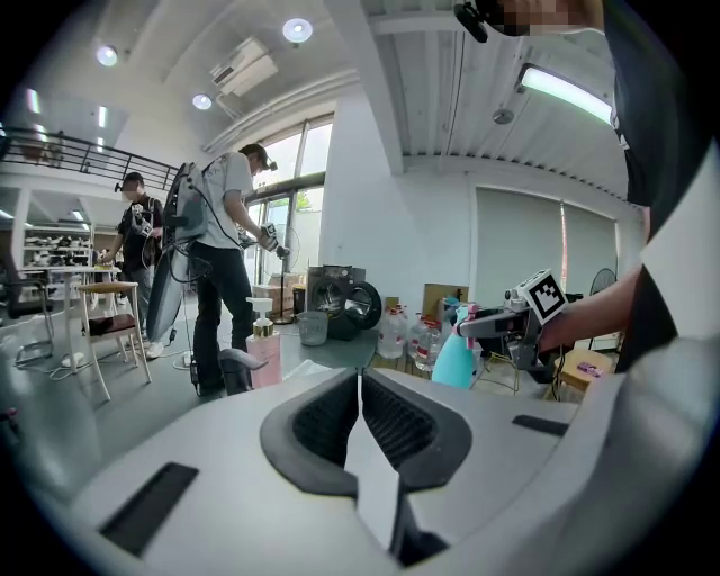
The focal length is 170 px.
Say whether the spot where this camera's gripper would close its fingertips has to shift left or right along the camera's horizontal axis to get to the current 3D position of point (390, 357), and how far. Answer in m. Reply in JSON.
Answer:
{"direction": "right", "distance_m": 0.352}

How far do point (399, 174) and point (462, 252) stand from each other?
5.249ft

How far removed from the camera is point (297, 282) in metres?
3.020

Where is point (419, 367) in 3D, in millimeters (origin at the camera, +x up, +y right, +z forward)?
(-956, 697, 1820)

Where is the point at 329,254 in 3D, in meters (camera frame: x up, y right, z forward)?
(0.544, -0.531, 2.904)

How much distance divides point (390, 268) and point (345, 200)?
1.414 meters

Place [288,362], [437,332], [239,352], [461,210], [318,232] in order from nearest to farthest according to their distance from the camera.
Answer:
1. [239,352]
2. [288,362]
3. [437,332]
4. [461,210]
5. [318,232]

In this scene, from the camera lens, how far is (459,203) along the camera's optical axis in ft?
7.338

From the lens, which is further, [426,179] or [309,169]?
[309,169]

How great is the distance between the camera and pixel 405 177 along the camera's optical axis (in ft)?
8.000

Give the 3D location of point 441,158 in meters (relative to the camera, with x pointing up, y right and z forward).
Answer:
(1.959, 1.253, 2.089)

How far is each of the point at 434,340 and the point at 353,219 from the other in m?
2.192

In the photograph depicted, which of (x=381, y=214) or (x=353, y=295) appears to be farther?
(x=381, y=214)

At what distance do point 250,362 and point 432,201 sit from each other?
2.874 m

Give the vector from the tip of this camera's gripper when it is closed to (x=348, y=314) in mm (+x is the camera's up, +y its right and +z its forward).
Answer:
(-255, -131, 1700)

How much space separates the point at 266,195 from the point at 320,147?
1731 mm

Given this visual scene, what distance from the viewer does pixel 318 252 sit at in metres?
2.959

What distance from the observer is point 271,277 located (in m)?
3.048

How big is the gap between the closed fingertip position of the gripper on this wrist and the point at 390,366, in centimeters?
179.5

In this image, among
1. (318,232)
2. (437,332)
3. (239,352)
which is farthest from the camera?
(318,232)

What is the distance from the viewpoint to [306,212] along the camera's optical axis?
3.343 metres

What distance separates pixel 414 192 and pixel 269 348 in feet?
9.349

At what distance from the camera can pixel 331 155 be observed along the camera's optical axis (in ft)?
9.180

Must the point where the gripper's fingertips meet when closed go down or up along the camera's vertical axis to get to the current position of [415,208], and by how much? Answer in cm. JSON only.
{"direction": "up", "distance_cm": 125.8}

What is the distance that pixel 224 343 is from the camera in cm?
156.1

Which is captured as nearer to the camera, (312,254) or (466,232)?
(466,232)

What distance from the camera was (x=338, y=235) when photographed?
2.839m
